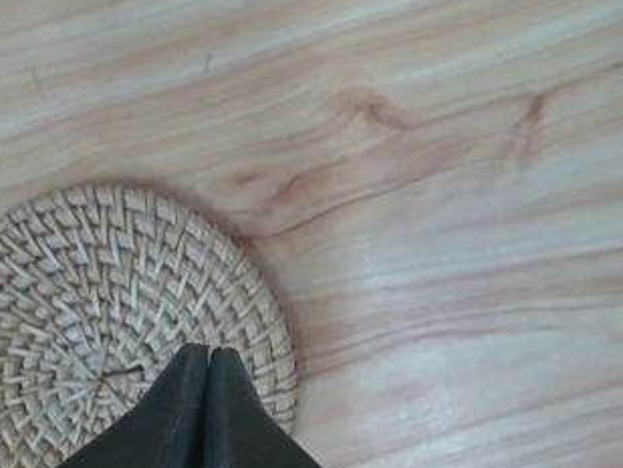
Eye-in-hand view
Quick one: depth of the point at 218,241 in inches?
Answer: 7.7 in.
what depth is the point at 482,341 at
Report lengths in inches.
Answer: 8.0 in.
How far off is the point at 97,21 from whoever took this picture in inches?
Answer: 7.8 in.
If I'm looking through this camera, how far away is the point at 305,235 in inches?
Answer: 7.9 in.
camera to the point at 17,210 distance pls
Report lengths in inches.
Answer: 7.7 in.
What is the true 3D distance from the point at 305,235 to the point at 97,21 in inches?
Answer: 3.0 in.
